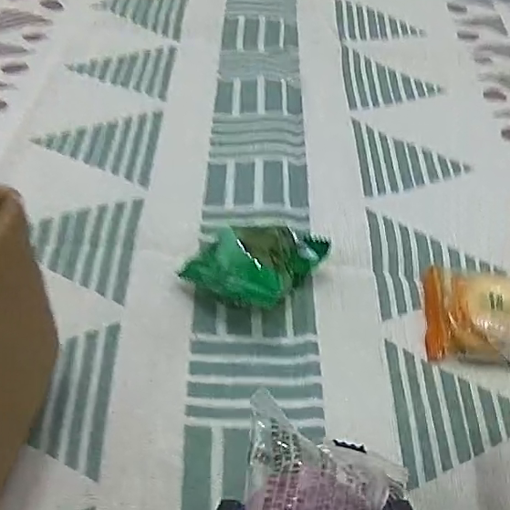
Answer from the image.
If you counted objects on each side of the photo's vertical midline, which side's count, right or left, would include the orange cracker pack at x=505, y=312?
A: right
B: left
Answer: A
Which would be the incorrect pick if the instruction was 'take the one on the left in this view', the orange cracker pack at x=505, y=312 or the green packet at x=254, y=265?
A: the orange cracker pack
B: the green packet
Answer: A
